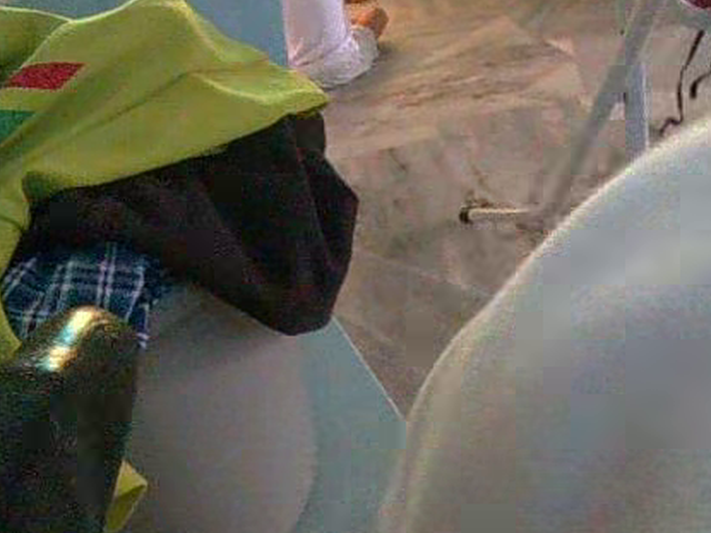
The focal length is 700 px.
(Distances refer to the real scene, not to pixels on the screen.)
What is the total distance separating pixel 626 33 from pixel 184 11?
2.342 ft

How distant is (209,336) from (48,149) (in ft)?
0.36

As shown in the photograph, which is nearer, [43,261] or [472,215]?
[43,261]

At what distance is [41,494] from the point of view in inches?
2.53

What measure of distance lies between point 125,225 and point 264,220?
6.5cm

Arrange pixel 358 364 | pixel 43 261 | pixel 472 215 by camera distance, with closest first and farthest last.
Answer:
pixel 43 261
pixel 358 364
pixel 472 215

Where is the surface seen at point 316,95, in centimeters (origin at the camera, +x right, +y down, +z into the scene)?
(-2.0, -8.6, 35.5)

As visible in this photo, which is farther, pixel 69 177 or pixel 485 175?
pixel 485 175

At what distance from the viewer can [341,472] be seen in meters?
0.56

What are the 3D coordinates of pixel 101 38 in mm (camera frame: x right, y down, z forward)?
(-117, -105, 318)

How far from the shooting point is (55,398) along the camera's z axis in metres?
0.07

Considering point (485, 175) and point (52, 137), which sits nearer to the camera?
point (52, 137)

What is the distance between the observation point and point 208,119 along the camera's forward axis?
298 mm

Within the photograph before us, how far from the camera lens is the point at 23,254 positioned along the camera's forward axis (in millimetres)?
258

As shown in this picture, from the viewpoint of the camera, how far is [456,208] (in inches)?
51.91

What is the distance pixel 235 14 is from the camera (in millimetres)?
561

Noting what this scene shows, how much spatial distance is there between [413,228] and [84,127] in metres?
1.04

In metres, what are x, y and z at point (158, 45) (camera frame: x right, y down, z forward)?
(-0.091, -0.102, 0.320)

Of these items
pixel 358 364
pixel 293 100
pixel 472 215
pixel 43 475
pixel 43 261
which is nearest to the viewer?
pixel 43 475

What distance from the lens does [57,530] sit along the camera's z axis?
0.07 m

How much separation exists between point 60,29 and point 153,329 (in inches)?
5.98

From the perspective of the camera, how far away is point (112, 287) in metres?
0.25
